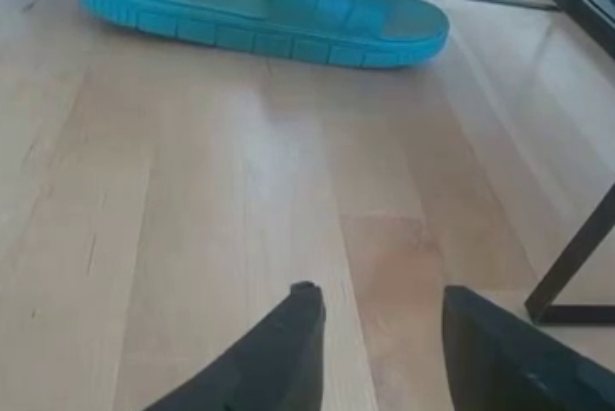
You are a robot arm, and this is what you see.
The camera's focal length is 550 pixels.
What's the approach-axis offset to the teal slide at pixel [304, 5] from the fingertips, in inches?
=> 11.7 in.
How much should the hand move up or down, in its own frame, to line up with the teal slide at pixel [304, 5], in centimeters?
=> Move the gripper 7.0 cm up.
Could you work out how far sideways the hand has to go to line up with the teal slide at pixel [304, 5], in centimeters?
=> From here, 2.8 cm to the left.
